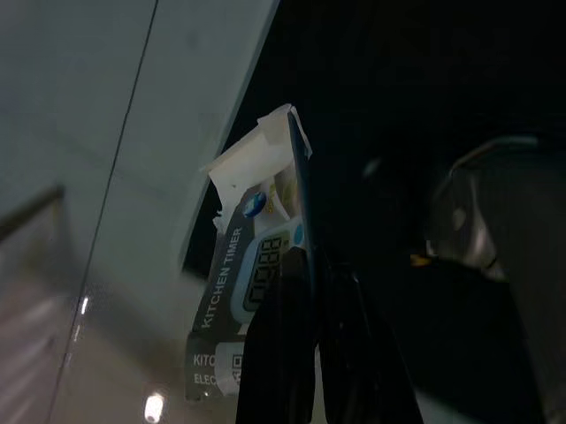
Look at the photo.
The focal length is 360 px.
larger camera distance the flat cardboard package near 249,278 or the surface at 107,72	The surface at 107,72
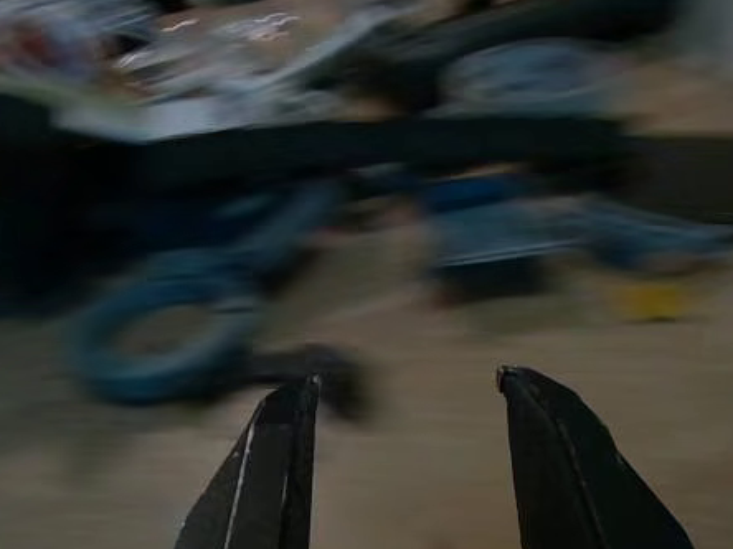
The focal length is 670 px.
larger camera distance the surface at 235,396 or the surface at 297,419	The surface at 235,396
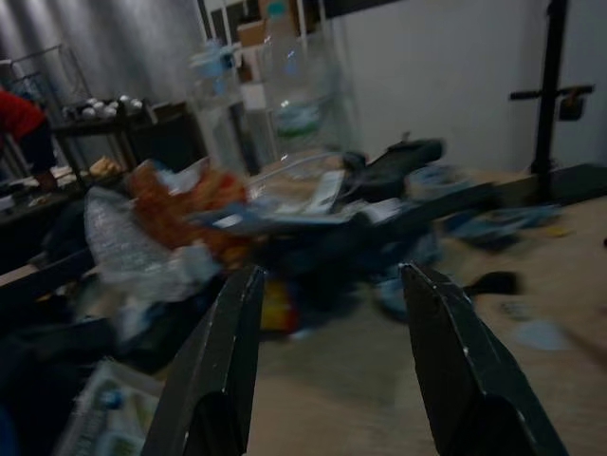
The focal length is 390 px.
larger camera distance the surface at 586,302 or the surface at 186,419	The surface at 586,302
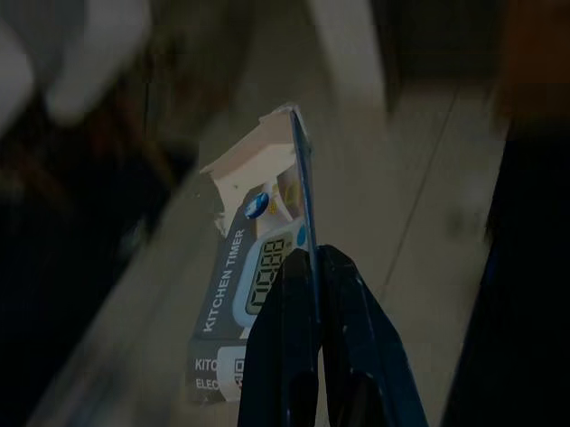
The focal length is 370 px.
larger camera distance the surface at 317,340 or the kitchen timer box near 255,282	The kitchen timer box near 255,282
